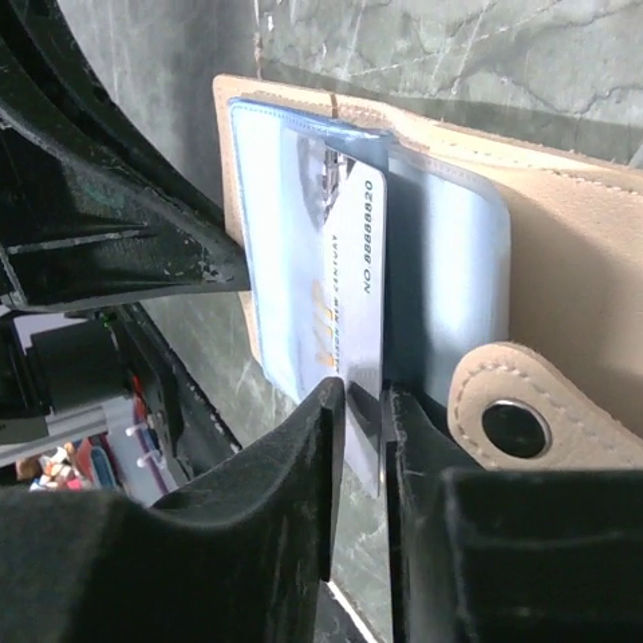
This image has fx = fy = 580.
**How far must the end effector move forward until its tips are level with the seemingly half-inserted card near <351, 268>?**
~0.4 in

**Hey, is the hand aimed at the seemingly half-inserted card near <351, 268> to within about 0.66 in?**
no

